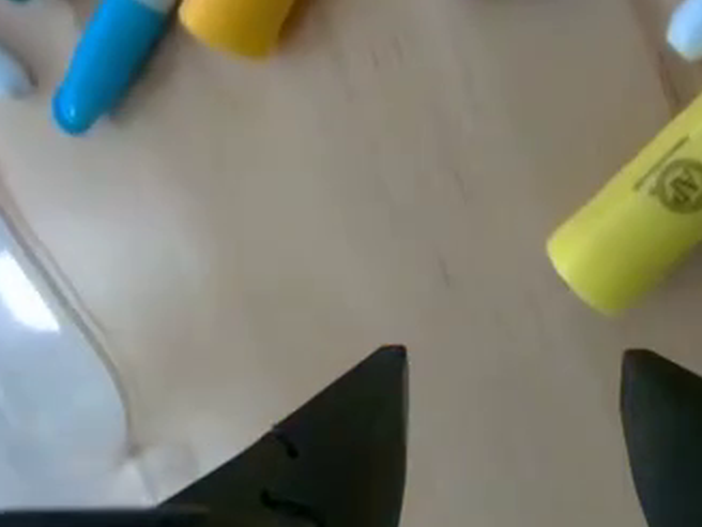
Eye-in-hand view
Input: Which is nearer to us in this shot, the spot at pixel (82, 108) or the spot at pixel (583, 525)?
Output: I'd say the spot at pixel (583, 525).
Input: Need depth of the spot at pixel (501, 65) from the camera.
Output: Its depth is about 12.6 cm.
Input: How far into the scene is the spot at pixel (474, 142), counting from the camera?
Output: 13.3 cm.
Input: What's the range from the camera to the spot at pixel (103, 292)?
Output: 19.0 cm, roughly.
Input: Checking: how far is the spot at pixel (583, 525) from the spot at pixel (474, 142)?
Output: ~8.4 cm
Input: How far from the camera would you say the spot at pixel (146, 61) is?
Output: 16.4 cm from the camera.
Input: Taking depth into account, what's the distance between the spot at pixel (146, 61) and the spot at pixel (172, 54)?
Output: I'd say 0.7 cm.
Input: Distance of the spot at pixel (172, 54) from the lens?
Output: That's 16.1 cm.
